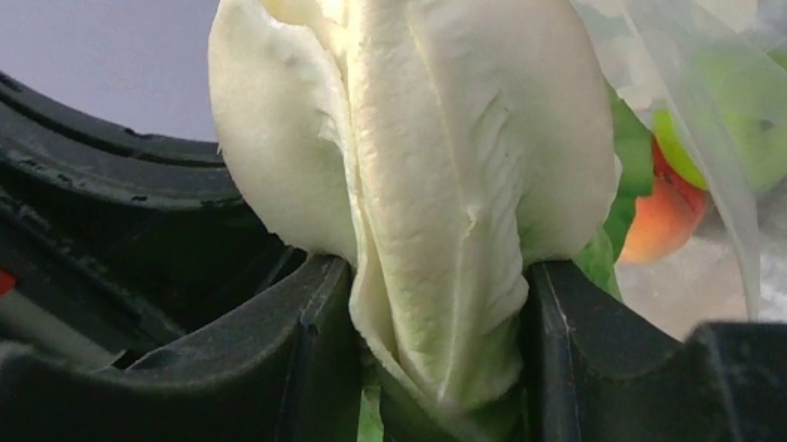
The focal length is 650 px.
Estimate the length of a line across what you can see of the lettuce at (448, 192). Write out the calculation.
Real span ≈ 5.6 cm
Opposite edges: (323, 253), (613, 114)
Span in the image = √((613 - 323)² + (253 - 114)²) = 322 px
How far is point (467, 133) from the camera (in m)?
0.096
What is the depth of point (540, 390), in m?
0.098
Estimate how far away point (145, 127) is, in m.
0.559
